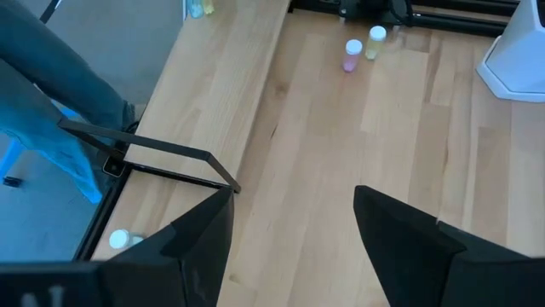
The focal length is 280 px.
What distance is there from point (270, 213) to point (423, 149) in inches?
10.93

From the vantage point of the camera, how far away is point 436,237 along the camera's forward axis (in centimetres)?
6.5

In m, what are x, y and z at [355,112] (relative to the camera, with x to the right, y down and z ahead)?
(0.152, -0.071, 0.496)

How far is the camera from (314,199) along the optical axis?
451 mm

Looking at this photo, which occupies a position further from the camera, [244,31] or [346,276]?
[244,31]

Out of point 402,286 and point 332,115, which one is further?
point 332,115

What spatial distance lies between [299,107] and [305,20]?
0.205 m

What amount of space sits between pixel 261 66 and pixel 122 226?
0.371m

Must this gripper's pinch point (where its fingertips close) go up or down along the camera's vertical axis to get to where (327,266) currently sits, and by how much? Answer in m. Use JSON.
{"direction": "down", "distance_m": 0.155}

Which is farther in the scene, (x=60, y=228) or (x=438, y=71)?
(x=60, y=228)

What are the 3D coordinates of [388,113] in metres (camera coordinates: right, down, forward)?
(0.209, -0.066, 0.487)

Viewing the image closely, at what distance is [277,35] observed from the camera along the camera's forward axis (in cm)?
51.7

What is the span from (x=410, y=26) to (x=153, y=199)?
59.0 cm

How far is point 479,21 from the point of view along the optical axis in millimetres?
509

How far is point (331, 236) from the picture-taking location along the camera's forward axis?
42.8cm

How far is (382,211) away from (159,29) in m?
2.016

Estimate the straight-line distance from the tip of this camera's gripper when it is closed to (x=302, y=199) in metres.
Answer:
0.351

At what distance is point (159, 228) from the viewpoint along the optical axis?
18.18 inches

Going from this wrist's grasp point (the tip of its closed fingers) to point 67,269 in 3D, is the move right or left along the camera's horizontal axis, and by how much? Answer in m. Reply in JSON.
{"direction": "left", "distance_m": 0.036}

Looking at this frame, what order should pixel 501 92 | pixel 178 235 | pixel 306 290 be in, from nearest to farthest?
pixel 178 235 < pixel 306 290 < pixel 501 92

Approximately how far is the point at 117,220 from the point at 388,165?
47.2 centimetres

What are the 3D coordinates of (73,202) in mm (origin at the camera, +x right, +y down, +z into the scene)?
(-1040, 270, 1433)

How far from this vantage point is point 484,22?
19.95 inches

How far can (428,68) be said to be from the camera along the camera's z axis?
20.04 inches

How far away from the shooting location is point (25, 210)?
1455mm

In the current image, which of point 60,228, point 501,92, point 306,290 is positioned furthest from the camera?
point 60,228

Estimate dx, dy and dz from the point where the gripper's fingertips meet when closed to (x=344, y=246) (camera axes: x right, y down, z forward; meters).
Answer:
(0.102, 0.128, 0.312)
